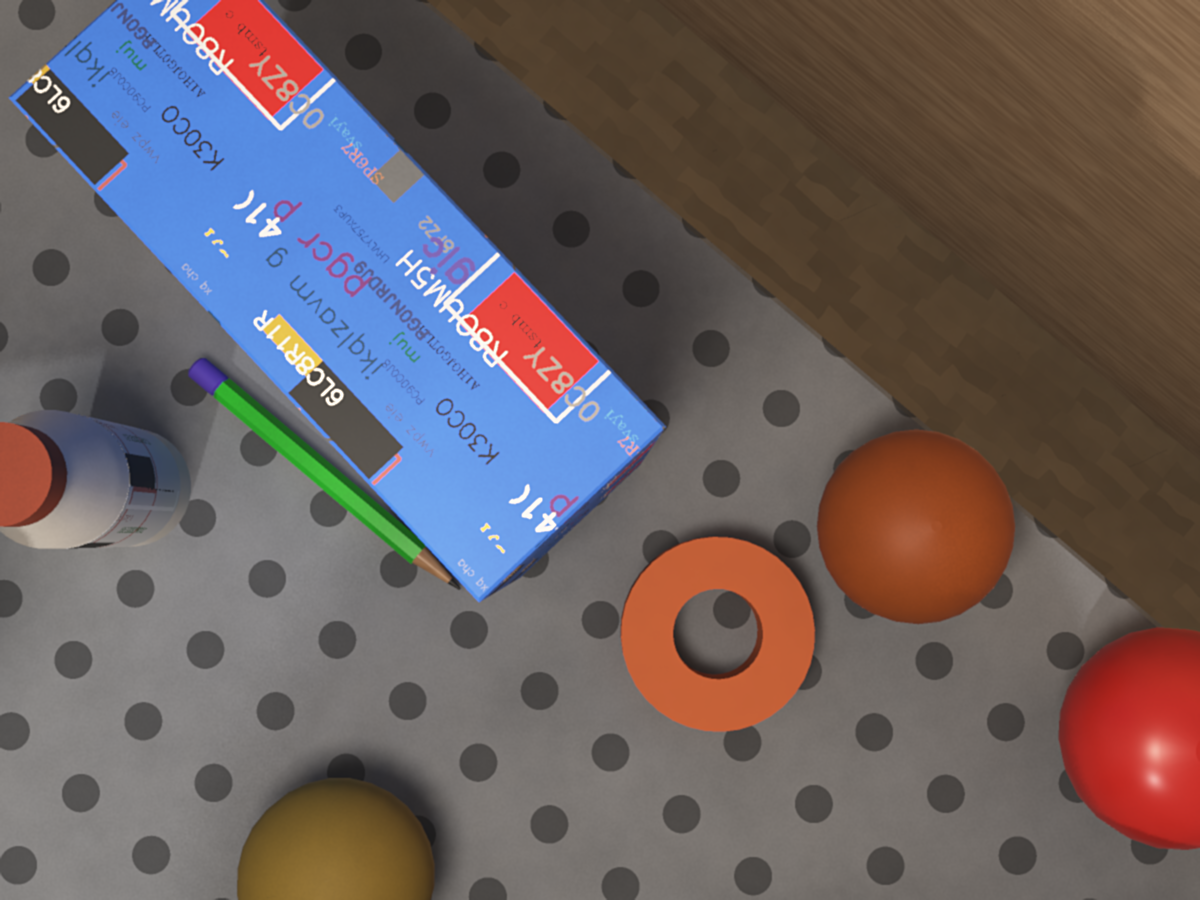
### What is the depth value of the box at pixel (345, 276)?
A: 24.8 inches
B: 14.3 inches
B: 14.3 inches

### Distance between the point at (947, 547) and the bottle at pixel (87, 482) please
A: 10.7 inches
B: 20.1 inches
A: 10.7 inches

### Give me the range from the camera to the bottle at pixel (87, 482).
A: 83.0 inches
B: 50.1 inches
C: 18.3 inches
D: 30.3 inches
C: 18.3 inches

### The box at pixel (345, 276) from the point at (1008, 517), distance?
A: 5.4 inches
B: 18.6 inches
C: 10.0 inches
C: 10.0 inches

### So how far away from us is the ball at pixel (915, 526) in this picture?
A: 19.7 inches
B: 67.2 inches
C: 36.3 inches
A: 19.7 inches

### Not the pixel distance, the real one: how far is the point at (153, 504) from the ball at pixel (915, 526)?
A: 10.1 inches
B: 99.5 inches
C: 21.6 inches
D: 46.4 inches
A: 10.1 inches

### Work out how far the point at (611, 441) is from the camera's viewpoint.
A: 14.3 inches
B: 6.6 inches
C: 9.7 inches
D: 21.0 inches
A: 14.3 inches

